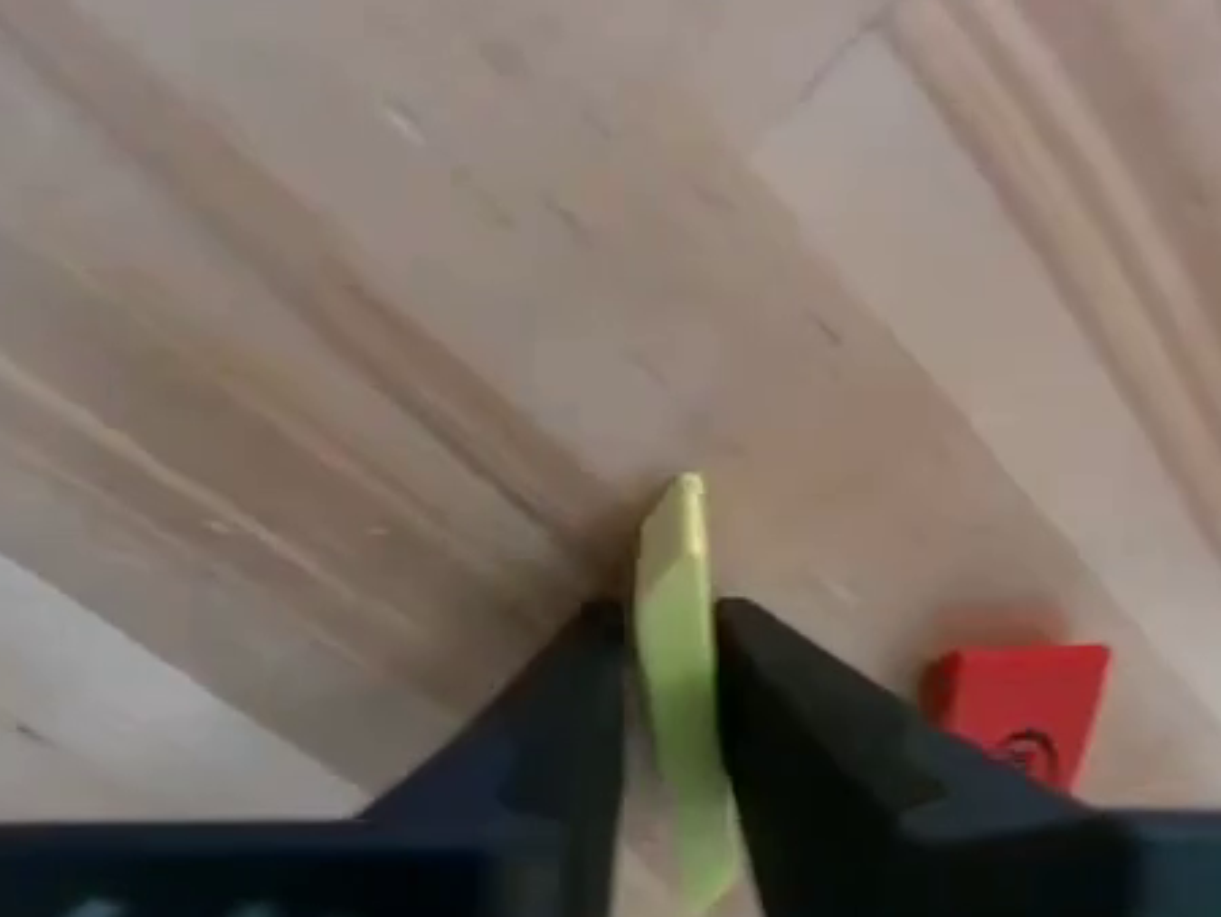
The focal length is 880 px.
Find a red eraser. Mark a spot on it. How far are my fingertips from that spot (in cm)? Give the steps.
Where the fingertips would meet: at (682, 636), depth ≈ 10.9 cm
Red eraser: at (1016, 714), depth ≈ 11.3 cm
Ahead = object depth − fingertip depth = 11.3 − 10.9 = 0.4 cm
Right of the fingertips ≈ 4.3 cm
Down from the fingertips ≈ 1.1 cm
Distance = √(ahead² + right² + down²) = √(0.4² + 4.3² + 1.1²) = 4.5 cm
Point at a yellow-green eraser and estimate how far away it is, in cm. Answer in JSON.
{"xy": [679, 671], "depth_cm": 9.5}
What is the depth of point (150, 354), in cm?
9.1
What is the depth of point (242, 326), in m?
0.091
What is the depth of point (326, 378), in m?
0.094
